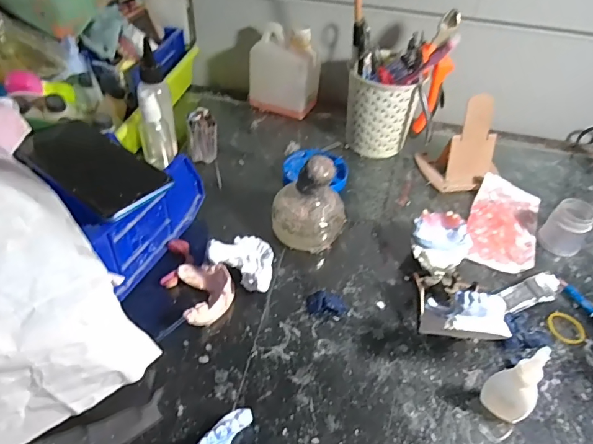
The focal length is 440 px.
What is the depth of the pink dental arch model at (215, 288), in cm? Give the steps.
Edge pixels: (205, 264), (205, 326)
Physical span ≈ 5.9 cm
Span in pixels = 326 - 264 = 62 px
Distance = focal length × physical span / span in pixels = 440 × 5.9 / 62 = 41.9 cm
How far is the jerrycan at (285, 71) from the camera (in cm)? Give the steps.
Edge pixels: (278, 23), (279, 114)
Physical span ≈ 13.6 cm
Span in pixels = √((279 - 278)² + (114 - 23)²) = 91 px
Distance = focal length × physical span / span in pixels = 440 × 13.6 / 91 = 65.8 cm
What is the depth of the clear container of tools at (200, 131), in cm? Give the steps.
Edge pixels: (201, 106), (204, 163)
Physical span ≈ 7.4 cm
Span in pixels = √((204 - 201)² + (163 - 106)²) = 57 px
Distance = focal length × physical span / span in pixels = 440 × 7.4 / 57 = 57.1 cm
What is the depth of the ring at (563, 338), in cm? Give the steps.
Edge pixels: (547, 316), (585, 341)
Physical span ≈ 4.3 cm
Span in pixels = √((585 - 547)² + (341 - 316)²) = 45 px
Distance = focal length × physical span / span in pixels = 440 × 4.3 / 45 = 42.0 cm
